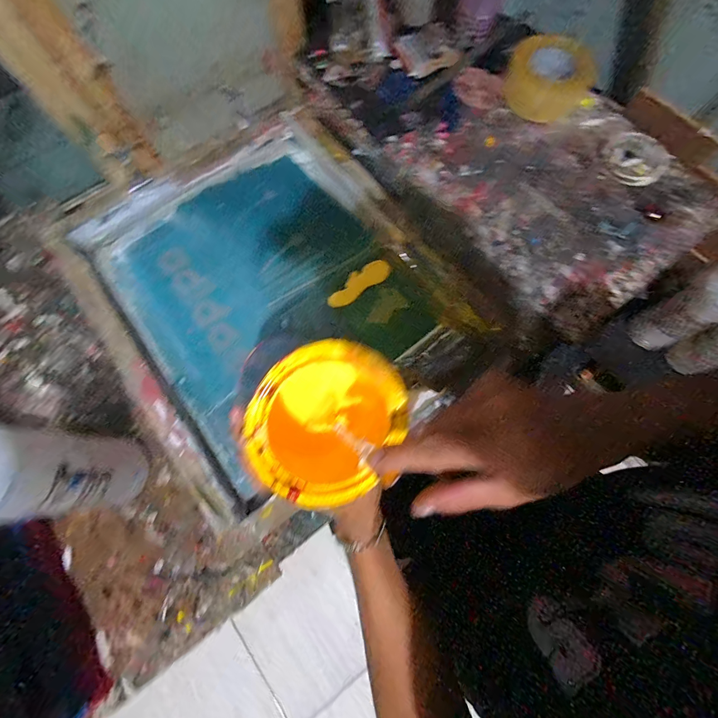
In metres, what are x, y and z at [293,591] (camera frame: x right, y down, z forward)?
(-0.172, 0.611, 0.929)

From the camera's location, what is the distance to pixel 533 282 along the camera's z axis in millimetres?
543

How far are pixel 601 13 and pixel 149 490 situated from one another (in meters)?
1.14

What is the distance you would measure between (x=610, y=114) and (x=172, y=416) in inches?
34.43

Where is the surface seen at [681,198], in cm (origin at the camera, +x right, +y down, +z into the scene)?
(51.9, -25.8, 57.0)

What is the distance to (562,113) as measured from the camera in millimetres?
637

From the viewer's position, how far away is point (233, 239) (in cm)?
56.9

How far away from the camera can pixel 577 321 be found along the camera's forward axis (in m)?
0.52

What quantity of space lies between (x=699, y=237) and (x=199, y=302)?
780 millimetres

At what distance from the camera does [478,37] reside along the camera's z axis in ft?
2.07

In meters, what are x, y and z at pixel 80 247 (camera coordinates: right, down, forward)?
(-0.418, -0.167, 0.532)

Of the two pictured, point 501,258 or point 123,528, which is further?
point 501,258

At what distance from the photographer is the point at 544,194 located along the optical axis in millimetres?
592

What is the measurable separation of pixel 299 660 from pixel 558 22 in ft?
5.22

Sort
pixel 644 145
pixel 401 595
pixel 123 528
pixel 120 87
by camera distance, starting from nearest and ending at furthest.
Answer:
pixel 401 595
pixel 123 528
pixel 120 87
pixel 644 145

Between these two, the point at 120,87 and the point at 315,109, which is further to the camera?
the point at 315,109

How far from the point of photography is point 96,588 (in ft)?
1.40

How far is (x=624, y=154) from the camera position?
600 millimetres

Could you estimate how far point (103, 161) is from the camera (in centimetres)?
63.9

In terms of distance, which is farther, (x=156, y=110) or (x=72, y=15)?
(x=156, y=110)

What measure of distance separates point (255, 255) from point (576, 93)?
0.64 meters

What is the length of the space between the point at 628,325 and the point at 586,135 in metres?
0.39

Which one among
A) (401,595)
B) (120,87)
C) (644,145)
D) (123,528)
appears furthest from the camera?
(644,145)
